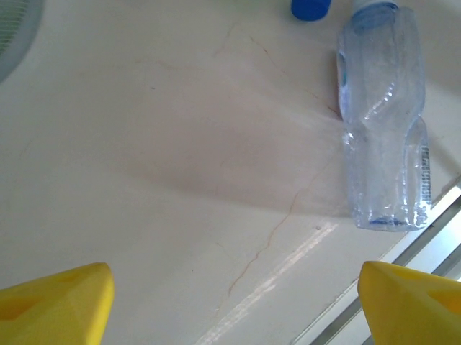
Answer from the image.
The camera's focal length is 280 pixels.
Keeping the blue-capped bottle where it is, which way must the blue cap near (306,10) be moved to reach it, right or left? right
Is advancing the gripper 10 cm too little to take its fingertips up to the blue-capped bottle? Yes
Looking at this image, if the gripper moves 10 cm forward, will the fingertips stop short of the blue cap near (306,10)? Yes
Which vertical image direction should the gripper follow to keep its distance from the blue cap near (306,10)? down
